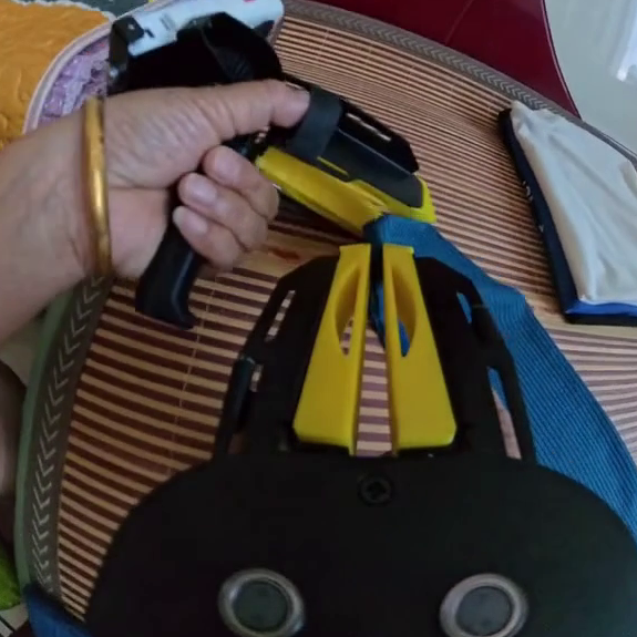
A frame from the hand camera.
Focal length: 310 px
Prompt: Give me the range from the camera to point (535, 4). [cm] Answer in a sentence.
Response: The z-distance from the camera to point (535, 4) is 25.5 centimetres.

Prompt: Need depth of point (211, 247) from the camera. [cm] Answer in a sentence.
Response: The z-distance from the camera to point (211, 247) is 15.3 centimetres.

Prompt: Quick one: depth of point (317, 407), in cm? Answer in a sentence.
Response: From the lens, point (317, 407) is about 7.2 centimetres away.

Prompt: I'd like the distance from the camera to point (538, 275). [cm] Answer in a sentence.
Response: Measured from the camera, point (538, 275) is 31.3 centimetres away.

